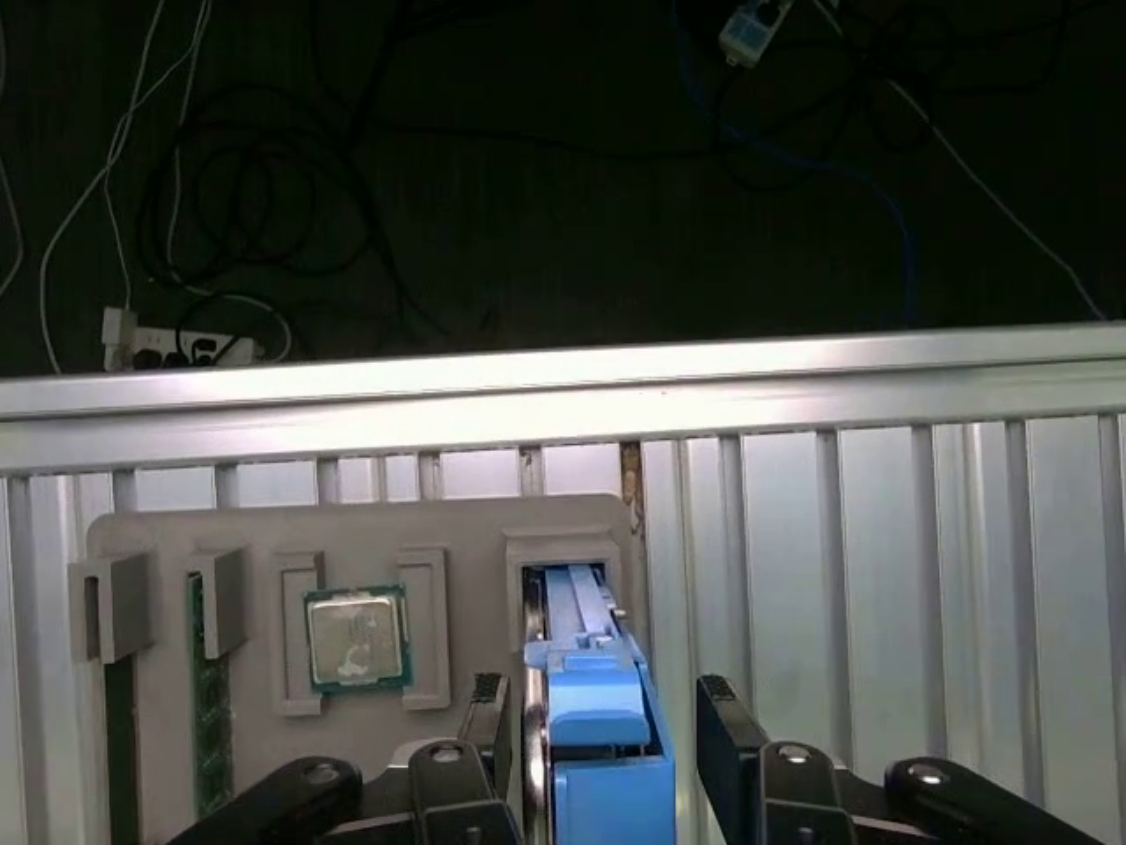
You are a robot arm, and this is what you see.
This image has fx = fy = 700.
Is the processor chip too wide relative to a 80 millimetres gripper opening? Nope
The disk is the target. Does the grey holder plate at (352, 529) need to go farther from the camera or closer to it to reach it? Answer with one word. Closer
Assuming the camera doesn't move, which way should the grey holder plate at (352, 529) be pushed sideways so it sits in the horizontal centre of the image? Right
To end up at the processor chip, should the disk be nudged left or right? Left
Camera-relative depth: does the processor chip move closer or farther to get to the disk? Closer
With respect to the image's vertical axis, is the grey holder plate at (352, 529) displaced down or up from the disk? Up
